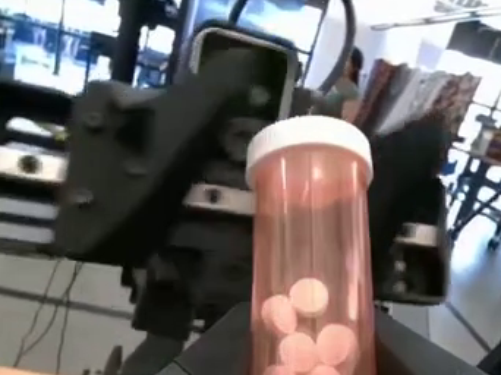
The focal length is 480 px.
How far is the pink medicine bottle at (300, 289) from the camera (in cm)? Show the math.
Actual span ≈ 2.3 cm
Edge pixels: (254, 289), (371, 289)
Span in the image = 371 - 254 = 117 px
Depth = focal length · actual span / span in the image = 480 · 2.3 / 117 = 9.4 cm
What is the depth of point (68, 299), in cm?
240.2
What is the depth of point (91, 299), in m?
2.462
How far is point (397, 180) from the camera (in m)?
0.131
